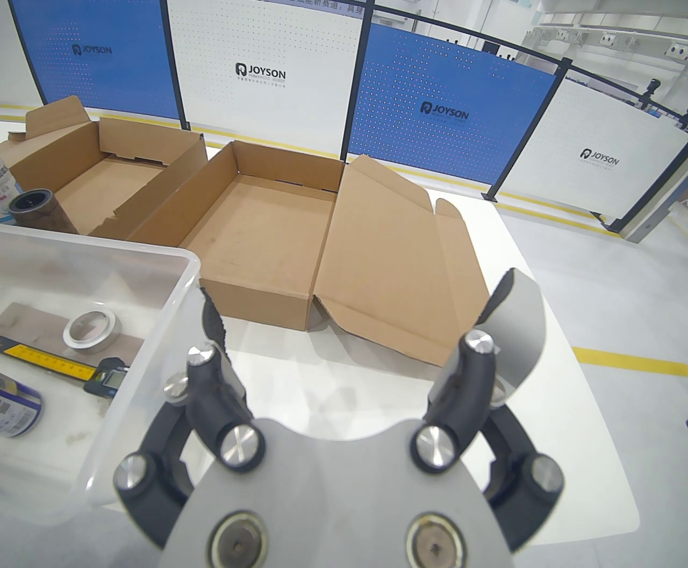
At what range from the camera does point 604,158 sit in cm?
204.4

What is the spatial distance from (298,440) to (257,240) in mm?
365

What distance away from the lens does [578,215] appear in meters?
2.470

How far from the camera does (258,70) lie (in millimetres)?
1931

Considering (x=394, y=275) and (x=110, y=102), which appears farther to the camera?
(x=110, y=102)

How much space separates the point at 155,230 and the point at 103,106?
311.7cm

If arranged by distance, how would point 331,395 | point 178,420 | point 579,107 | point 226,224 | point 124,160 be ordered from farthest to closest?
point 579,107, point 124,160, point 226,224, point 331,395, point 178,420

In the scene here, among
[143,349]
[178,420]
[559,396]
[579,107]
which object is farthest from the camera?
[579,107]

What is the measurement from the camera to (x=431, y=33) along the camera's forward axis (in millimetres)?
1774

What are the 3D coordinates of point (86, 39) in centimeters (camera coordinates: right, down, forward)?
(-209.5, -190.9, 178.3)

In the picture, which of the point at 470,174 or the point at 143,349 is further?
the point at 470,174

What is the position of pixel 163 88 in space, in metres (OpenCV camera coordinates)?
(-1.538, -1.578, 2.055)

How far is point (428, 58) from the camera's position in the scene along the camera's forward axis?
1772mm

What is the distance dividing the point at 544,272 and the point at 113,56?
147.36 inches

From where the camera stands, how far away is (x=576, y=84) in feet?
5.664

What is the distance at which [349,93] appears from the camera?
1.997 meters

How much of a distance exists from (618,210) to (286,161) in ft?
11.145

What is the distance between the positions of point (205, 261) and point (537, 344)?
0.370 m

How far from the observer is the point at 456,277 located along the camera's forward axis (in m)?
0.403

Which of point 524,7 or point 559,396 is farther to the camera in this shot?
point 524,7

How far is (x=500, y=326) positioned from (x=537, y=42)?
11.886 ft

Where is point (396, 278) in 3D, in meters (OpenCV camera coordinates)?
(0.069, 0.007, 0.336)

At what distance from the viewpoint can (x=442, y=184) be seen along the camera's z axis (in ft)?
7.831
